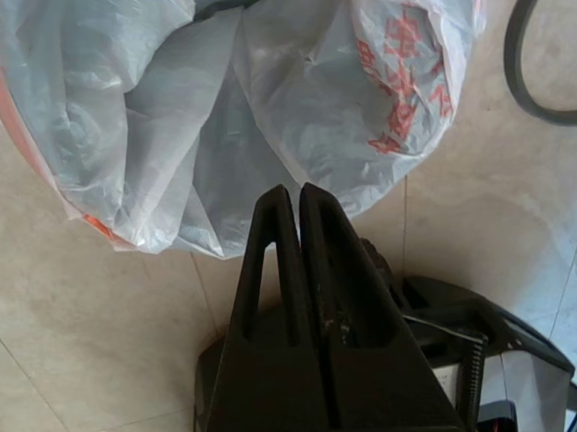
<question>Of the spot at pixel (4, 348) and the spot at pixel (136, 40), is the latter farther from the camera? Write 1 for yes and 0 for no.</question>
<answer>0</answer>
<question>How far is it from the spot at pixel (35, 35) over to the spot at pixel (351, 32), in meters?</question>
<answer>0.188 metres</answer>
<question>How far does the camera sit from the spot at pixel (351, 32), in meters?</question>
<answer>0.317 metres</answer>
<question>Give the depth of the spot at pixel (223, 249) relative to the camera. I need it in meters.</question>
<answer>0.323 metres</answer>
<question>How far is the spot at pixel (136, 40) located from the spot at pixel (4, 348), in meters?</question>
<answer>0.582 metres</answer>
